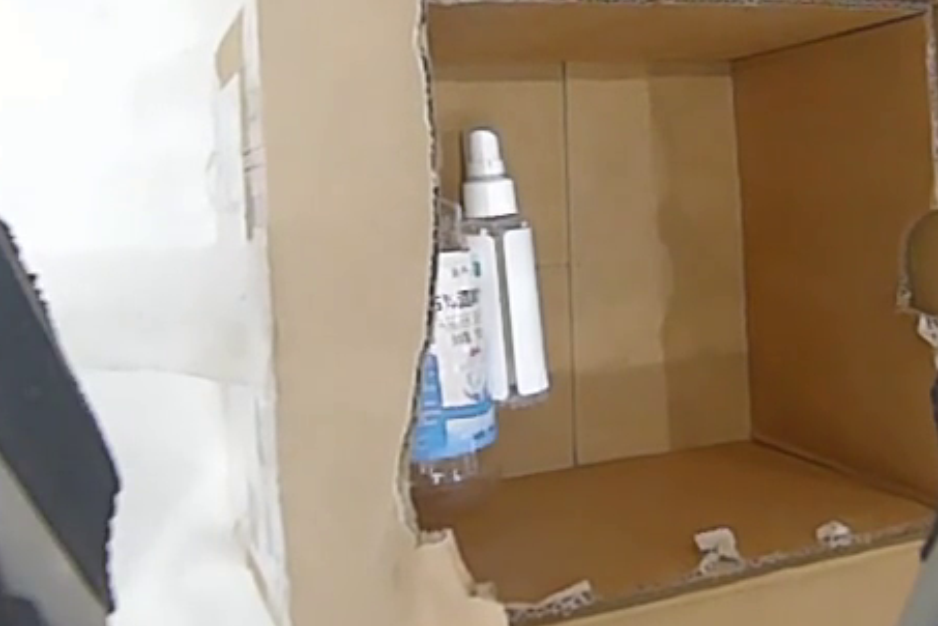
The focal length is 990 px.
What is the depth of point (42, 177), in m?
0.45
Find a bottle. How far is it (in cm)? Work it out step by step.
Pixel: (491, 212)
Edge pixels: (478, 130), (527, 403)
Apparent size = sqrt((527 - 478)**2 + (403 - 130)**2) = 277 px
True size ~ 13.8 cm
Distance = focal length * true size / apparent size = 990 * 13.8 / 277 = 49.3 cm
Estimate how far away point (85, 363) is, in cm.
45.2
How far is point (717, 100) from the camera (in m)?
0.58
